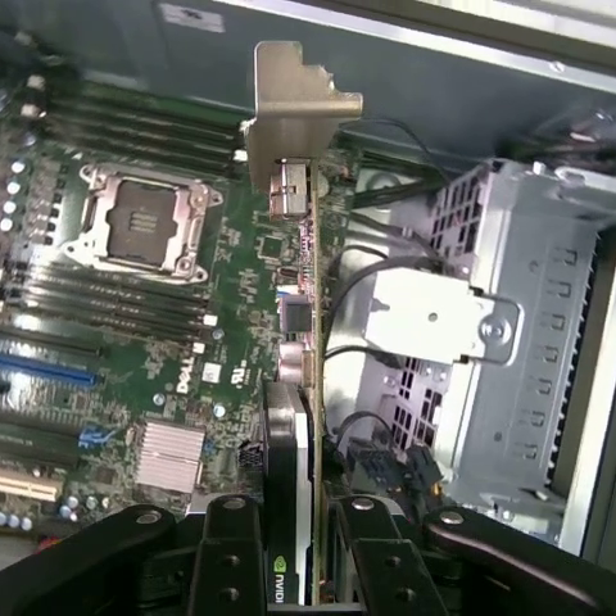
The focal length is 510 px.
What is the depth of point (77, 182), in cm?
35.7
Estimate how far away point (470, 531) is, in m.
0.095
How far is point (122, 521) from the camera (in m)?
0.097
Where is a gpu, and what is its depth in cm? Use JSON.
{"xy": [291, 451], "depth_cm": 13.1}
